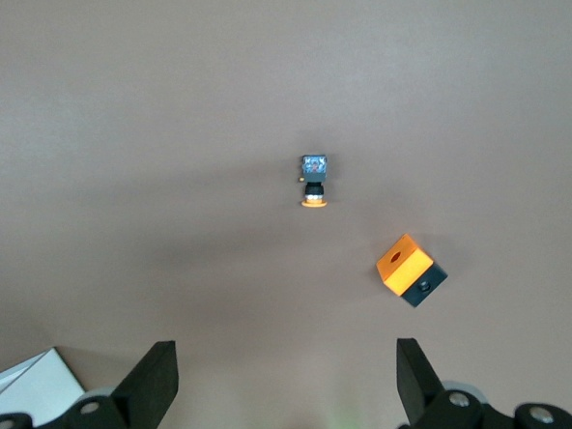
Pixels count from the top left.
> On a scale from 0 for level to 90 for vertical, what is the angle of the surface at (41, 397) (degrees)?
87 degrees
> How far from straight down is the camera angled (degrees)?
16 degrees
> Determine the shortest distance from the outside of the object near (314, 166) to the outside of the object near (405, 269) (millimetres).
127 millimeters
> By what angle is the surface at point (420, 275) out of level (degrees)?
2 degrees
